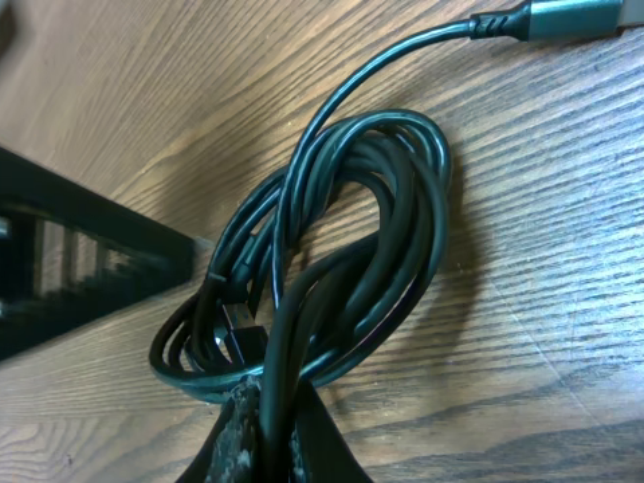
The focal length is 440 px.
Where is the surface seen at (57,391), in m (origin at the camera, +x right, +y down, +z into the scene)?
(-0.231, 0.131, 0.362)

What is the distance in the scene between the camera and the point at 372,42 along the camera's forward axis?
176 mm

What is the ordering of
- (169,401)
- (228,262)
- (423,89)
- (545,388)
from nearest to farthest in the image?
(545,388) → (423,89) → (228,262) → (169,401)

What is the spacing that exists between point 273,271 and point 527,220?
0.296 feet

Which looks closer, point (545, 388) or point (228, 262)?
point (545, 388)

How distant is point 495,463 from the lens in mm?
128

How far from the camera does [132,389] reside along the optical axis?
0.27 m

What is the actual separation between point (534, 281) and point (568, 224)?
0.02 metres

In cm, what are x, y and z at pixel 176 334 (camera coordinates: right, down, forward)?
(-6.2, 4.0, 18.1)

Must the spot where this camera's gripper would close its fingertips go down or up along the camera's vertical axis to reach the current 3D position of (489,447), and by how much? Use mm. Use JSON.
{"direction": "down", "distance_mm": 25}

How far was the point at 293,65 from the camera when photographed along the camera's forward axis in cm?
20.7

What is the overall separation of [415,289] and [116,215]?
109 millimetres

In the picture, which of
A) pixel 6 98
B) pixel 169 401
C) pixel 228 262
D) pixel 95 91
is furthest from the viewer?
pixel 6 98

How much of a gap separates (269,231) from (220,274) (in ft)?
0.09

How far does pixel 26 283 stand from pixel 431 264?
5.09 inches

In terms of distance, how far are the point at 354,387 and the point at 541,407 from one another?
62 mm

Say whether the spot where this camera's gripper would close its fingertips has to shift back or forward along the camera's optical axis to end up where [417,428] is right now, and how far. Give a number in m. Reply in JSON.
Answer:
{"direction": "forward", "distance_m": 0.050}

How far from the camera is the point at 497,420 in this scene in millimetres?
129

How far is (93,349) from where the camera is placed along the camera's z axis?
321 mm

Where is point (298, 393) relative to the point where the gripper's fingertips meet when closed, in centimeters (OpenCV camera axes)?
(0.3, -0.6, -1.3)

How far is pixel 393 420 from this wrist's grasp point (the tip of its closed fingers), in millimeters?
69

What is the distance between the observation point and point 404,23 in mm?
167

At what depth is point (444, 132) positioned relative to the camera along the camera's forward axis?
0.15m

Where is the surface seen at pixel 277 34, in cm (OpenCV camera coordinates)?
(-2.3, -10.5, 21.7)

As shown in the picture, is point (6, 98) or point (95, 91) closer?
point (95, 91)

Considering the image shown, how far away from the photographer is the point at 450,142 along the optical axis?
149mm
